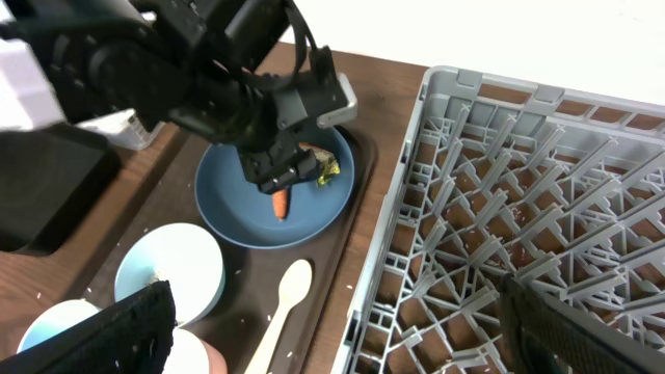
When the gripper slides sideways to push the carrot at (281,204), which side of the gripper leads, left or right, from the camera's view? Left
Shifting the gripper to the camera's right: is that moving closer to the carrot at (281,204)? No
